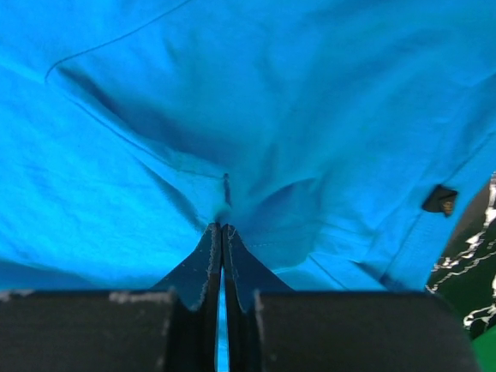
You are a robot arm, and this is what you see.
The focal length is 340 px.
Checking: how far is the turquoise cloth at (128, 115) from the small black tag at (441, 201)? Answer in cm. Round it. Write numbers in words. seventeen centimetres
